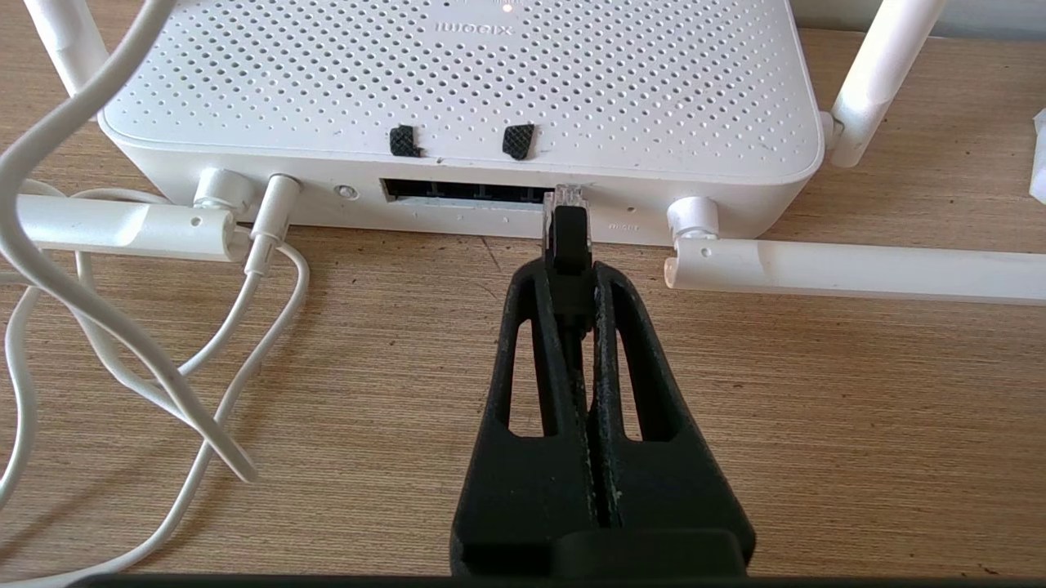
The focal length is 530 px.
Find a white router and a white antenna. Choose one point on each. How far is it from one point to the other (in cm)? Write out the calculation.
White router: pixel (434, 107), depth ≈ 13.9 cm
White antenna: pixel (869, 72), depth ≈ 14.1 cm
Offset across the image ≈ 11.7 cm
Depth offset = 14.1 - 13.9 = 0.2 cm
Total distance = sqrt(offset across the image^2 + depth offset^2) = sqrt(11.7^2 + 0.2^2) = 11.7 cm
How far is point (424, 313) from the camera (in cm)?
15.3
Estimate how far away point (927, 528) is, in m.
0.132
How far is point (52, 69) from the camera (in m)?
0.191
